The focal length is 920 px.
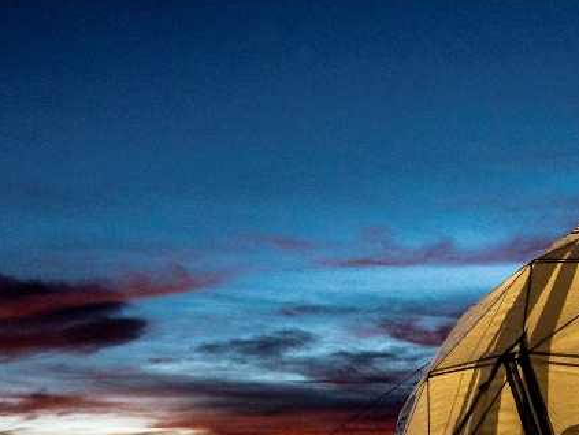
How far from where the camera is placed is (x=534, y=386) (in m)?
12.8

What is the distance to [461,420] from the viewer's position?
14278mm

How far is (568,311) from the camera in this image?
13.8 meters

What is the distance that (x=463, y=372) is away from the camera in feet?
49.7

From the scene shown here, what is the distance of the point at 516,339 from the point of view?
1410cm

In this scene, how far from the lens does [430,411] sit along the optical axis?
15687 millimetres

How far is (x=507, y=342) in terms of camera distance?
14.4m

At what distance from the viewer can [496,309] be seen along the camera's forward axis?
619 inches
